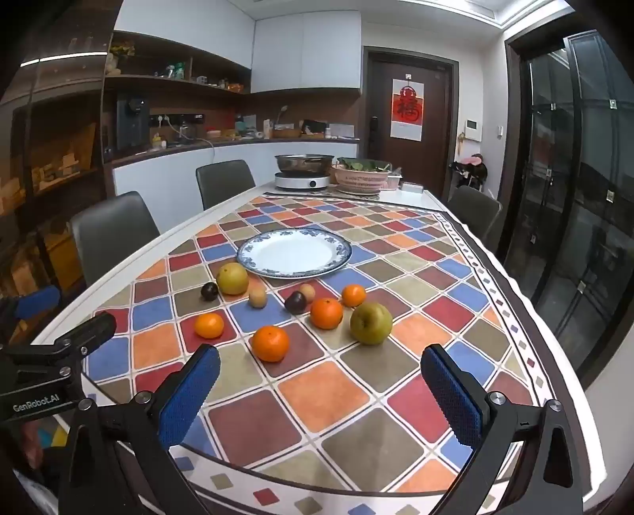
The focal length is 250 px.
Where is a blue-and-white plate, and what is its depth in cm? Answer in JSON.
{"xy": [298, 252], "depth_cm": 46.6}
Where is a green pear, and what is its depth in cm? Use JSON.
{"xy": [371, 321], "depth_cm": 25.4}
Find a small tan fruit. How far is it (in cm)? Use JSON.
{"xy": [309, 292], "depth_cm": 32.9}
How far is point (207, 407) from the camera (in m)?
0.188
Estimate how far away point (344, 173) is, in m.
0.884
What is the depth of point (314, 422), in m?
0.186
